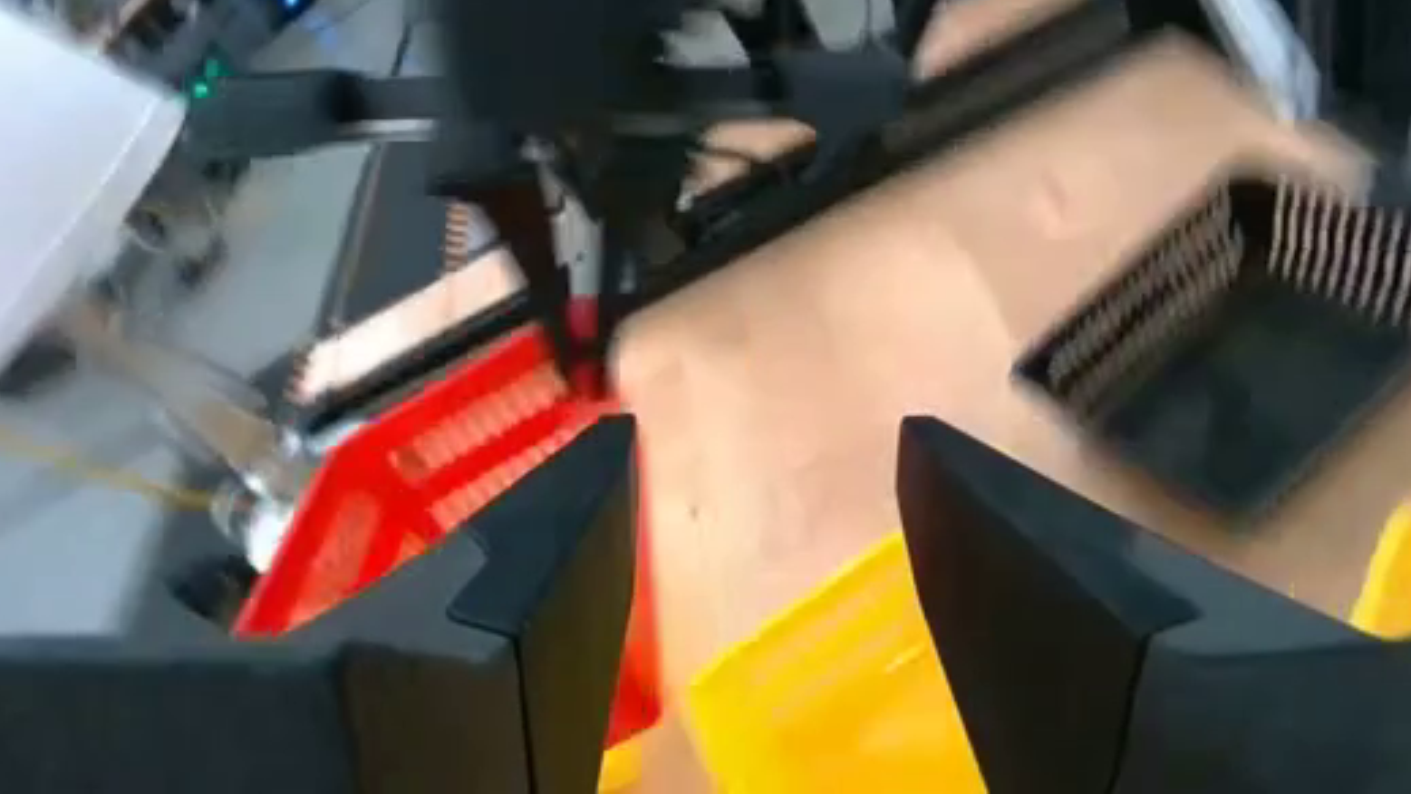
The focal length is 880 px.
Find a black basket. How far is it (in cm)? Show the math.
Location: (1268, 322)
Opposite edges: (1121, 454), (1392, 207)
Apparent span = sqrt((1392 - 1121)^2 + (454 - 207)^2) = 367 px
Real span ≈ 15.0 cm
Distance from the camera = focal length * real span / apparent span = 880 * 15.0 / 367 = 36.0 cm
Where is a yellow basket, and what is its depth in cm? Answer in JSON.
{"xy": [822, 702], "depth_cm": 38.1}
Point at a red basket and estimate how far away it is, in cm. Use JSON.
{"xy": [488, 422], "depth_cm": 32.9}
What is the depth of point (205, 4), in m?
4.68
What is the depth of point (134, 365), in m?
0.51
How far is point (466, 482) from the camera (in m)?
0.34
